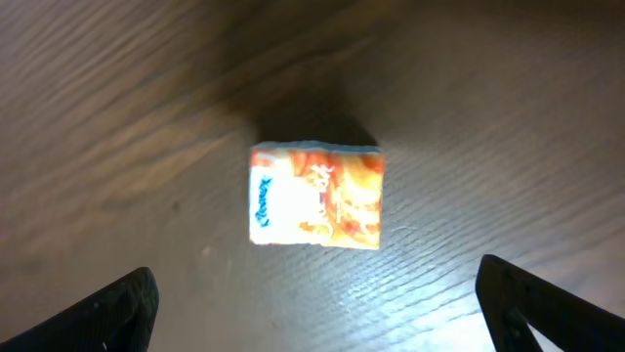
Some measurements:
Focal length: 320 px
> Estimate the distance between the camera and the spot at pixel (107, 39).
0.200 metres
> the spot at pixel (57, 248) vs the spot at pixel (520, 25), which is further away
the spot at pixel (57, 248)
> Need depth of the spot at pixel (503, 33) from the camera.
0.173 metres
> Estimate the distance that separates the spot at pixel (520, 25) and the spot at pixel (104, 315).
0.221 metres
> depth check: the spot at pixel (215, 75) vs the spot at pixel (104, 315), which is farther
the spot at pixel (215, 75)
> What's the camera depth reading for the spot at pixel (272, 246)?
0.203 metres
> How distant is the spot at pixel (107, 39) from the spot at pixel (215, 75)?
0.075 metres
